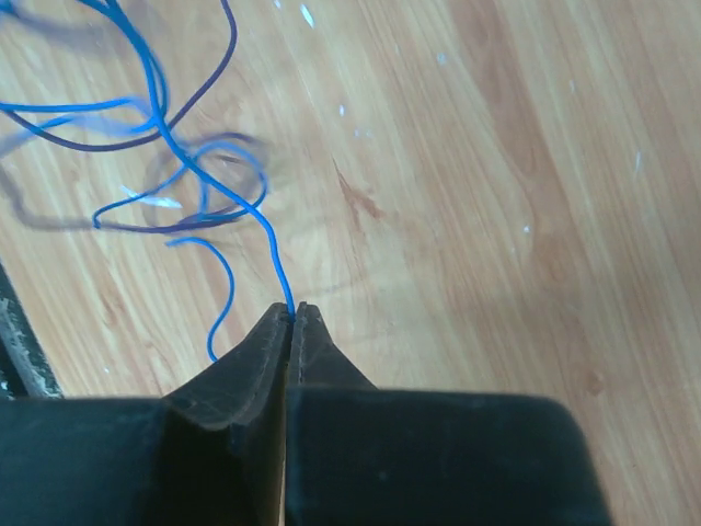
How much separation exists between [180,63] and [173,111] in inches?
0.80

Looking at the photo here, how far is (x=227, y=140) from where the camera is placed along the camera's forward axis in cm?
19.8

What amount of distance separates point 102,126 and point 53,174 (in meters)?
0.041

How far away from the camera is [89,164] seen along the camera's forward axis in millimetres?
217

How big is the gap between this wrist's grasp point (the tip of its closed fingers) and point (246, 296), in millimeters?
69

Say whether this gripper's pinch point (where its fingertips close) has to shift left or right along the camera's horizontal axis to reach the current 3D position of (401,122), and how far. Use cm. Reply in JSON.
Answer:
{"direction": "right", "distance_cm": 3.9}

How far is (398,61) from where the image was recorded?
0.176 meters

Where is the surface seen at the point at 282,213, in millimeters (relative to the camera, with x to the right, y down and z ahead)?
(-30, -21, 199)

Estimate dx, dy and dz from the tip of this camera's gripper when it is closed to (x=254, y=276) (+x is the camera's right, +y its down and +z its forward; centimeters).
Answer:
(-2.3, -1.1, 6.0)

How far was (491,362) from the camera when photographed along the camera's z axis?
192 mm

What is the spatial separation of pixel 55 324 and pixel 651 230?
10.98 inches

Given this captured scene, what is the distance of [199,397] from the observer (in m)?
0.074

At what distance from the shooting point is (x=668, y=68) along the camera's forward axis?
15.8cm

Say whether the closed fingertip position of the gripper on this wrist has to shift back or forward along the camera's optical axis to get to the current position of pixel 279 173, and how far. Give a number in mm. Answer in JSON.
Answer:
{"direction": "forward", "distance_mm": 47}

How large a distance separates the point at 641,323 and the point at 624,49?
0.093m

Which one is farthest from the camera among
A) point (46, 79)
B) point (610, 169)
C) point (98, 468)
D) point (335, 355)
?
point (46, 79)

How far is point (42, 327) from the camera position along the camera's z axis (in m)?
0.247

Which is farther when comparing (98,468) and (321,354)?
(321,354)

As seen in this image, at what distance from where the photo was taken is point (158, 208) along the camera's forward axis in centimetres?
21.3

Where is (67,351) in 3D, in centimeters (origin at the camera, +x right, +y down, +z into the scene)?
(-15.7, 4.9, 24.6)

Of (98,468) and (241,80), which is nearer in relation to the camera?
(98,468)

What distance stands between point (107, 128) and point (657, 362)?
246mm

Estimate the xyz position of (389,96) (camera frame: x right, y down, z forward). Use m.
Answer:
(0.014, -0.063, 0.179)

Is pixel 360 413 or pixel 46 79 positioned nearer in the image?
pixel 360 413

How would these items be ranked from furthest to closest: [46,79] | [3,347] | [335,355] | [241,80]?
[3,347] > [46,79] > [241,80] > [335,355]

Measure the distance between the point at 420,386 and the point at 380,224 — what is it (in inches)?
2.77

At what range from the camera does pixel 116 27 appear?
0.199 meters
